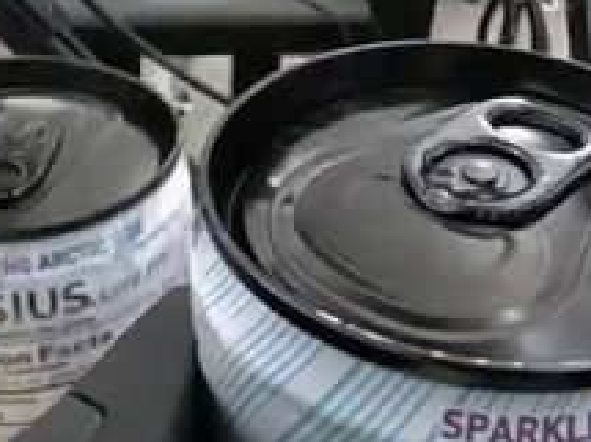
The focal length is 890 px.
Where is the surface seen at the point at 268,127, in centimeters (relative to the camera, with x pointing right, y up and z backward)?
(-0.3, 1.0, -9.8)

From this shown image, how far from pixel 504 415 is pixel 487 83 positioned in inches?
1.88

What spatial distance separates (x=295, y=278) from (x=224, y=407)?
1.5 centimetres

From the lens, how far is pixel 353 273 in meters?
0.08

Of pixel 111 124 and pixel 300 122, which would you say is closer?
pixel 300 122

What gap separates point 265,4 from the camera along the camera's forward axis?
80.5cm

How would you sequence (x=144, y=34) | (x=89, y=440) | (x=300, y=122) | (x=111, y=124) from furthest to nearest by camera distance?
(x=144, y=34)
(x=111, y=124)
(x=300, y=122)
(x=89, y=440)

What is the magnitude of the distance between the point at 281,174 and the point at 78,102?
0.08 m

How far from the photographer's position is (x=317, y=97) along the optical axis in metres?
0.10

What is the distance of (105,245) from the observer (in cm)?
13.6

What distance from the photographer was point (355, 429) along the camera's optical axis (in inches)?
2.98

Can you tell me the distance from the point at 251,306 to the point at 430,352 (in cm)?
1.7

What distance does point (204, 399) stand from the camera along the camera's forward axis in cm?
9.0

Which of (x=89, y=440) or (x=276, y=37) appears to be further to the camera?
(x=276, y=37)

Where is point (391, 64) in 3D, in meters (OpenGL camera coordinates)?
(0.012, 0.019, -0.105)

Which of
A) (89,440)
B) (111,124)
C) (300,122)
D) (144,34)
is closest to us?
(89,440)

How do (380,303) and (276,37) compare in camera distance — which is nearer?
(380,303)

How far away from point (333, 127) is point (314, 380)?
0.03 metres

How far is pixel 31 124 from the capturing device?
0.15 meters

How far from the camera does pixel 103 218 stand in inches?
5.30

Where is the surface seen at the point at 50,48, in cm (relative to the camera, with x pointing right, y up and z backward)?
(-11.4, 8.2, -42.7)

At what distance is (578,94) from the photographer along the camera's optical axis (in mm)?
104

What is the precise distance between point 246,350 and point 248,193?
1.8cm
